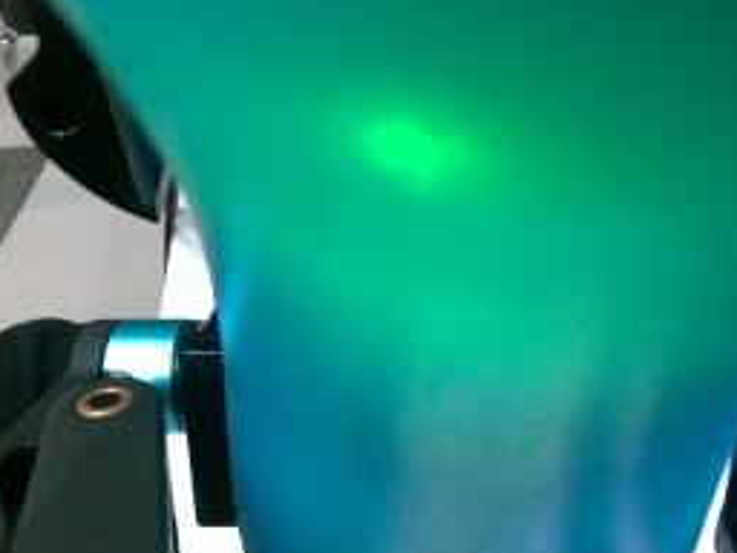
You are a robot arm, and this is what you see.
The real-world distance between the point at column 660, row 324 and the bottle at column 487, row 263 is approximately 0.6 inches.
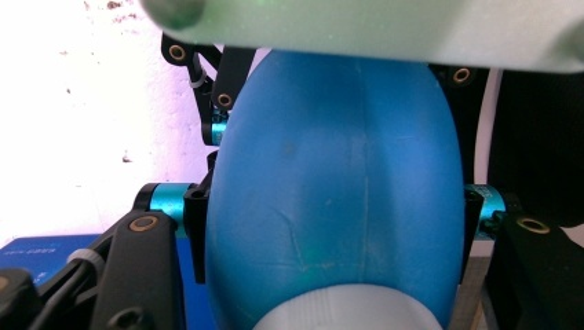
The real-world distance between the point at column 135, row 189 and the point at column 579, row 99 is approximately 16.2 inches.
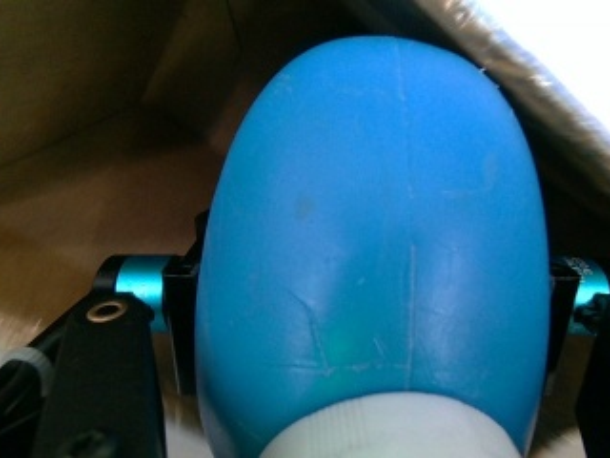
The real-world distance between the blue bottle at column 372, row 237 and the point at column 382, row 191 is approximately 0.3 inches.
